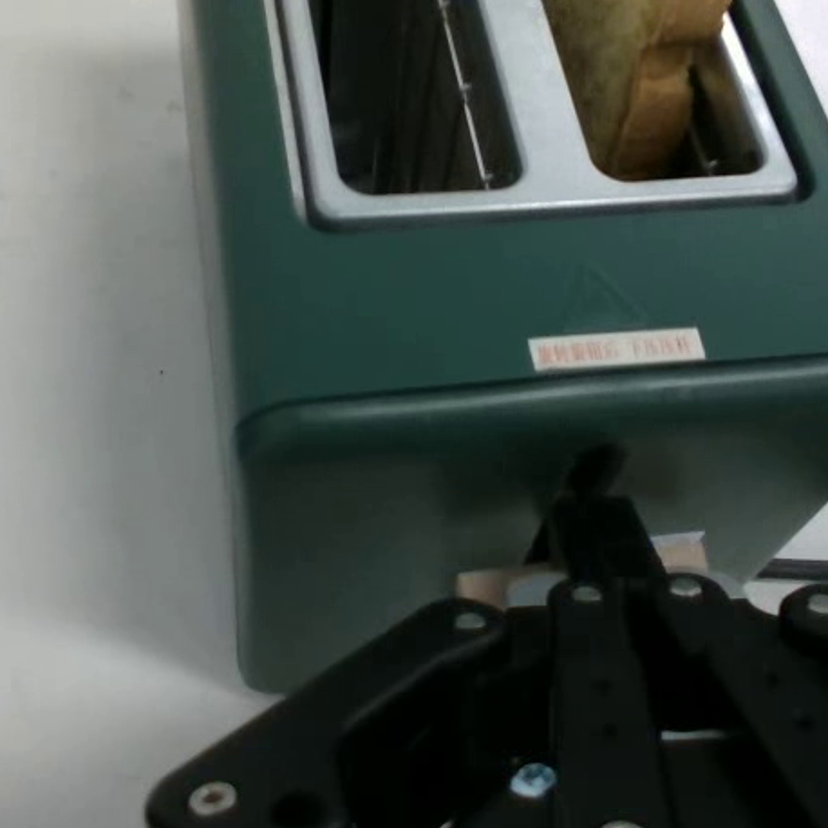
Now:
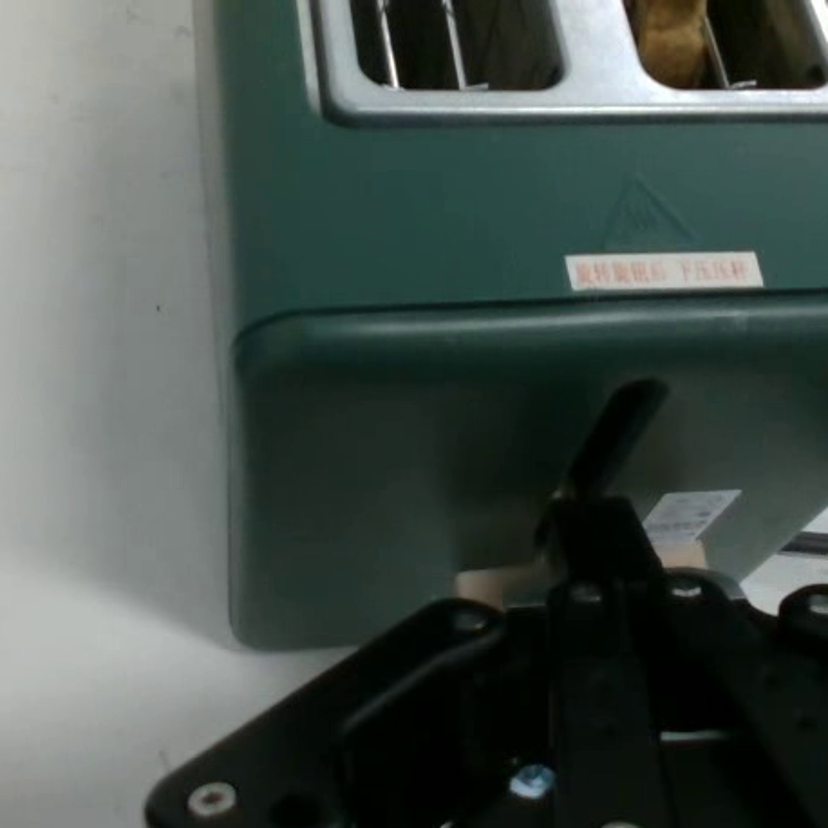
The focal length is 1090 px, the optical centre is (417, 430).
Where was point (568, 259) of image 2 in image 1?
[531, 342]
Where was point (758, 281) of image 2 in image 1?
[700, 353]
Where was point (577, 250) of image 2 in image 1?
[539, 334]
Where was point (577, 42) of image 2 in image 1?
[534, 144]
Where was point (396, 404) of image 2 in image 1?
[384, 476]
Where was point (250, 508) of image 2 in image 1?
[255, 570]
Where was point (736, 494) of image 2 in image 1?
[701, 534]
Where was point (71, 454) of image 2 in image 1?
[83, 515]
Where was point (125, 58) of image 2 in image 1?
[120, 134]
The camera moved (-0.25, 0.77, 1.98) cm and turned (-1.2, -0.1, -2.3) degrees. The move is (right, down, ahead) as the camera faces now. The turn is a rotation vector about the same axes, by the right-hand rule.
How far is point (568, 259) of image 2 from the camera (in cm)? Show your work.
Same point in image 1: (531, 342)
Lens distortion: small
Corrected for the turn = (531, 342) rotated by (1.2, 0.1, 2.3) degrees = (537, 324)
Disparity in y = 324 - 259 = 65 px
Pixels from centre = 324 - 430 = -106 px
Depth = (focal length × move down - pixels from centre × move ahead) / disparity = (1090 × 0.77 - (-106) × 1.98) / 65 = (839.3 - (-209.88)) / 65 = 1049.18 / 65 = 16.1 cm
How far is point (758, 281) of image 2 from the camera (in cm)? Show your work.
Same point in image 1: (700, 353)
Lens distortion: small
Corrected for the turn = (700, 353) rotated by (1.2, 0.1, 2.3) degrees = (706, 341)
Disparity in y = 341 - 281 = 60 px
Pixels from centre = 341 - 430 = -89 px
Depth = (focal length × move down - pixels from centre × move ahead) / disparity = (1090 × 0.77 - (-89) × 1.98) / 60 = (839.3 - (-176.22)) / 60 = 1015.52 / 60 = 16.9 cm
